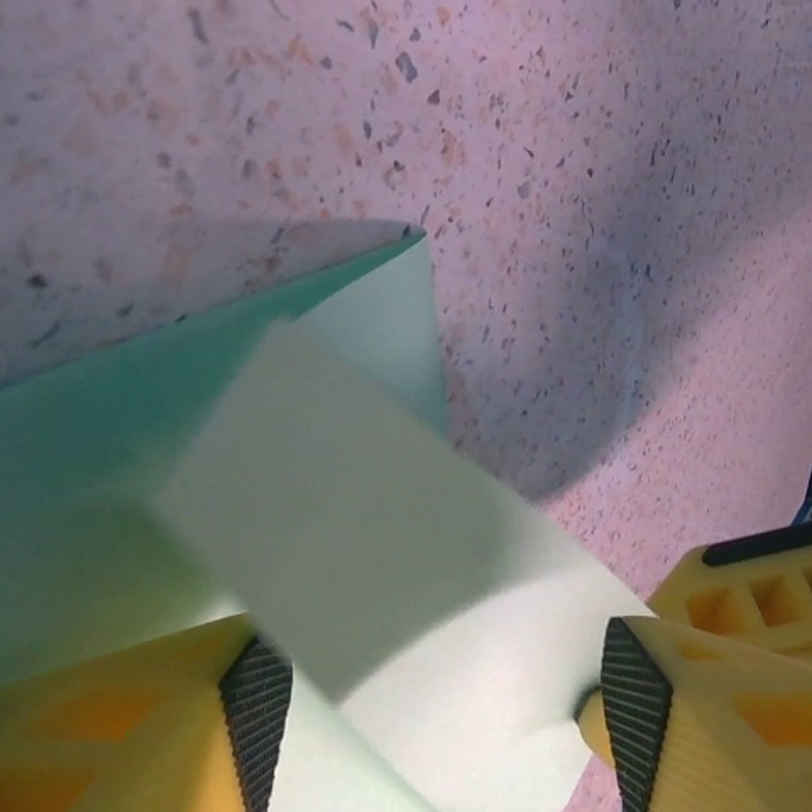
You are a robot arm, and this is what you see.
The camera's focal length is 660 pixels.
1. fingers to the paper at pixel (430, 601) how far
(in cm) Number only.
1.3
